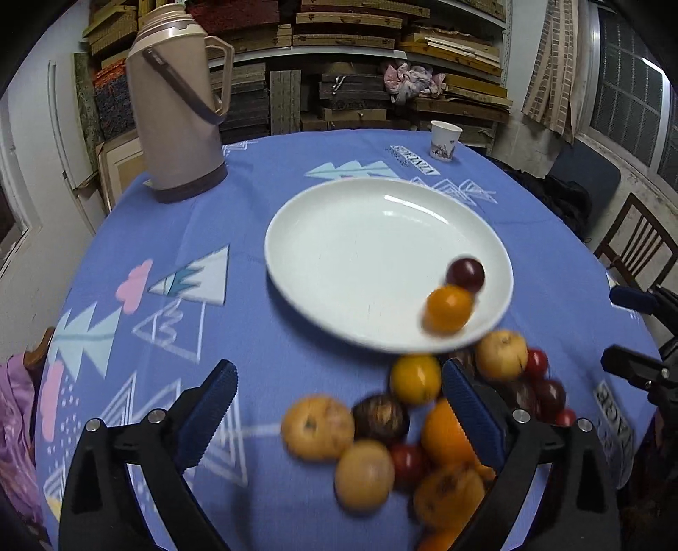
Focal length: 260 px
Operator: Distance of pixel (362,154) from the lens? Answer in cm. A rough figure will do.
Robot: 50 cm
Operator: Which one's nearer, pixel (326,153) or pixel (139,352)?
Robot: pixel (139,352)
Operator: Range to pixel (215,110)? Answer in cm. A rough figure will do.
Robot: 34 cm
Operator: Which is closer: pixel (270,111), pixel (273,190)?
Robot: pixel (273,190)
Operator: Is the separation between pixel (509,104) and the camera under 220 cm? Return a boolean.
Robot: true
